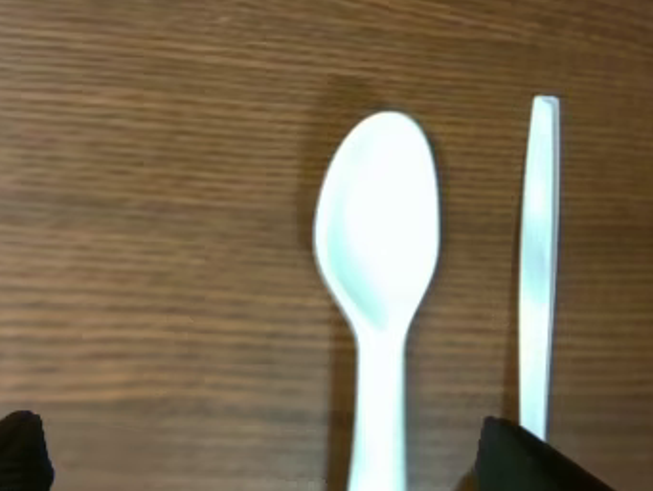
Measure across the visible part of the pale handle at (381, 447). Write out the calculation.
Actual size ≈ 1.4 cm
Endpoints: (353, 447), (405, 447)
Size in pixels = 405 - 353 = 52 px
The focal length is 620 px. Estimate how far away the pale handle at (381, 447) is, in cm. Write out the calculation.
Depth = focal length × actual size / size in pixels = 620 × 1.4 / 52 = 16.7 cm
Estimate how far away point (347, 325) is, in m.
0.168
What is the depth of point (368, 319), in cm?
15.8
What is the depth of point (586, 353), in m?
0.181
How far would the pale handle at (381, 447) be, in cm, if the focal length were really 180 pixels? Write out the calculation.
Depth = focal length × actual size / size in pixels = 180 × 1.4 / 52 = 4.8 cm
